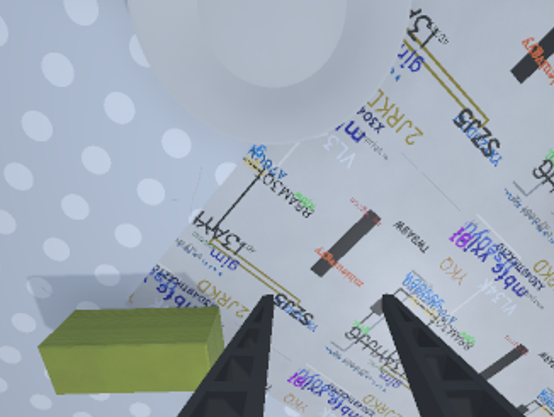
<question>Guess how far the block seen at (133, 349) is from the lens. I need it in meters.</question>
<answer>0.260m</answer>
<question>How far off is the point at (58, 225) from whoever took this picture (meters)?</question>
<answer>0.283m</answer>
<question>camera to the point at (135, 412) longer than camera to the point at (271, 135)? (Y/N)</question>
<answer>Y</answer>
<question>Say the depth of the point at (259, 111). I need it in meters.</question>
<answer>0.231m</answer>
